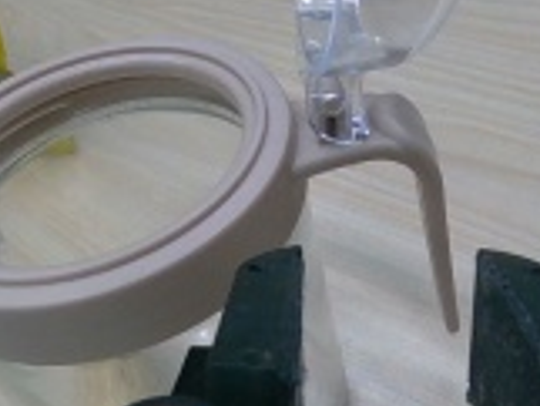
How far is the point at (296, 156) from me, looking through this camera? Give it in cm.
13.9 centimeters.
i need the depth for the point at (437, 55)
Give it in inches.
12.4 inches.
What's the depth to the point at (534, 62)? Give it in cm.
29.9 centimeters.
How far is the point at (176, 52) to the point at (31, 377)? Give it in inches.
3.0 inches.
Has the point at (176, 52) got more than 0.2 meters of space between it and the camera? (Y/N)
N.
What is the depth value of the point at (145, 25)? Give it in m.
0.382 meters.
